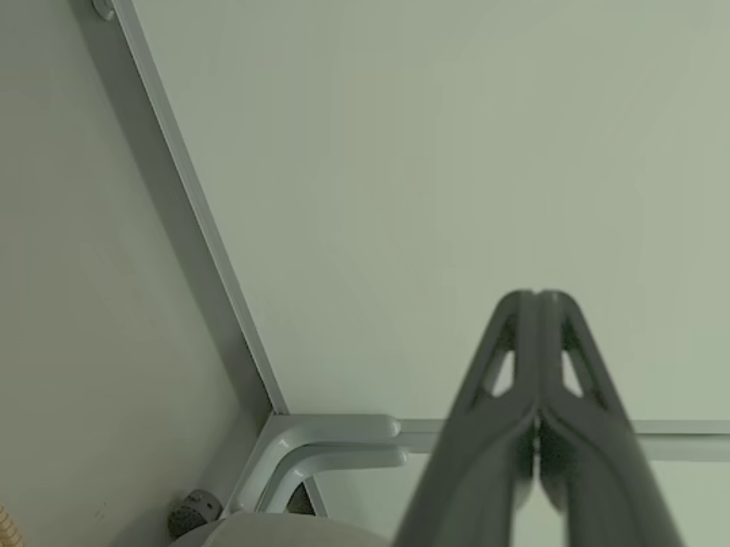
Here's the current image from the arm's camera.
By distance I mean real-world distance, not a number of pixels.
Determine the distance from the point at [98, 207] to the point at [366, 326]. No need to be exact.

roughly 32 cm

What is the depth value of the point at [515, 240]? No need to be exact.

roughly 73 cm

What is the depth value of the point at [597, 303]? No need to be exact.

roughly 74 cm

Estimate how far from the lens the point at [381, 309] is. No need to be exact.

roughly 84 cm

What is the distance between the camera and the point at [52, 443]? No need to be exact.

roughly 71 cm

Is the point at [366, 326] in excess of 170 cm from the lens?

no

